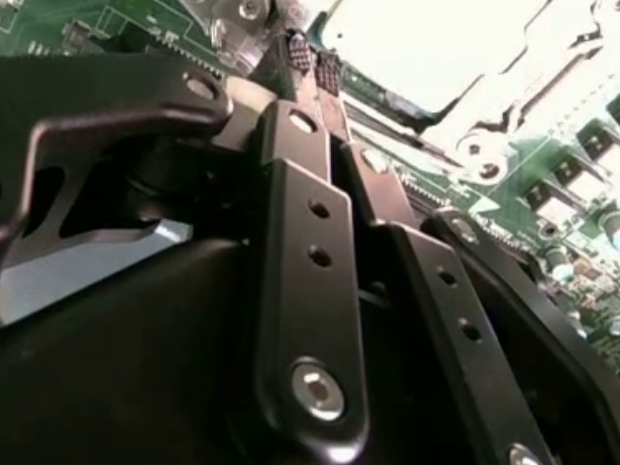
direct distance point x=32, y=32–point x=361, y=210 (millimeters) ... 96
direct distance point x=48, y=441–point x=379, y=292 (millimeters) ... 64
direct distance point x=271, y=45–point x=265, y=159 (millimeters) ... 50
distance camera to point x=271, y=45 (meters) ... 0.15
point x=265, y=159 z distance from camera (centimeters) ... 11
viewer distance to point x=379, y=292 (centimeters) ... 11
